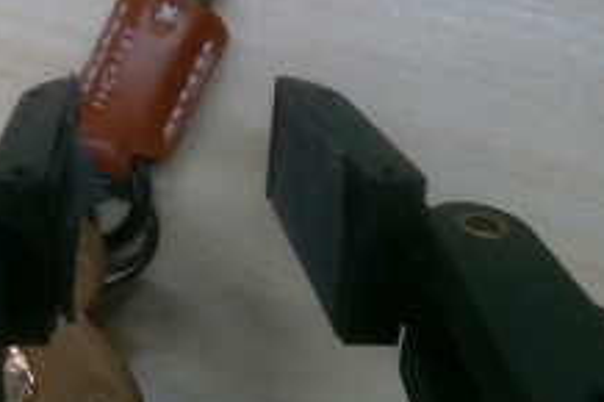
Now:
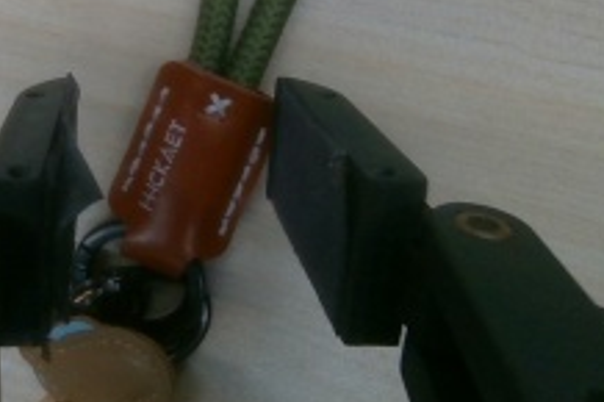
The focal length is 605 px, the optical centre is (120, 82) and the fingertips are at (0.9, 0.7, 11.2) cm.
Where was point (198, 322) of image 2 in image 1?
[145, 242]
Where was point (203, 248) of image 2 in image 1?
[149, 147]
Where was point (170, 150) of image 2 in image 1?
[122, 52]
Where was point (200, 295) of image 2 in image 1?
[145, 206]
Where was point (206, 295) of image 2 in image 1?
[151, 205]
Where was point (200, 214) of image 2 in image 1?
[148, 115]
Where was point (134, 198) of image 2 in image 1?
[89, 101]
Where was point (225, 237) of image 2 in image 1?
[172, 140]
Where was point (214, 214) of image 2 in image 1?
[161, 116]
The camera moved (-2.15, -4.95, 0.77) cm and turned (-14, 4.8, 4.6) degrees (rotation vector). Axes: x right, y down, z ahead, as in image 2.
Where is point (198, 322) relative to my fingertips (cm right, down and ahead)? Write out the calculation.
Same point in image 1: (145, 242)
Lens distortion: small
With the camera's turn undone = (145, 242) rotated by (14, -4.8, -4.6) degrees = (101, 90)
Shift in y = 90 - 322 = -232 px
Pixels from centre = 90 - 82 = 8 px
Depth = (focal length * move down - pixels from centre * move ahead) / shift = (605 * (-4.95) - 8 * 0.77) / (-232) = (-2994.75 - 6.16) / (-232) = -3000.91 / (-232) = 12.9 cm
Right of the camera = (x - centre x) * depth / focal length = (198 - 120) * 12.9 / 605 = 1.7 cm
Down from the camera = (y - centre y) * depth / focal length = (322 - 82) * 12.9 / 605 = 5.1 cm
Offset = (right, down, depth) - fingertips = (1.7, 5.1, 12.9) - (0.9, 0.7, 11.2) = (0.8, 4.4, 1.7) cm
Would the fingertips close on that exact spot? no
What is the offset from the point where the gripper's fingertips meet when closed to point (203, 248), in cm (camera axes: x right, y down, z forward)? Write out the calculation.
Same point in image 1: (149, 147)
Lens distortion: small
With the camera's turn undone = (149, 147) rotated by (14, -4.8, -4.6) degrees = (97, -2)
Shift in y = -2 - 248 = -250 px
Pixels from centre = -2 - 82 = -84 px
Depth = (focal length * move down - pixels from centre * move ahead) / shift = (605 * (-4.95) - (-84) * 0.77) / (-250) = (-2994.75 - (-64.68)) / (-250) = -2930.07 / (-250) = 11.7 cm
Right of the camera = (x - centre x) * depth / focal length = (203 - 120) * 11.7 / 605 = 1.6 cm
Down from the camera = (y - centre y) * depth / focal length = (248 - 82) * 11.7 / 605 = 3.2 cm
Offset = (right, down, depth) - fingertips = (1.6, 3.2, 11.7) - (0.9, 0.7, 11.2) = (0.7, 2.5, 0.5) cm
Would the fingertips close on that exact spot? no
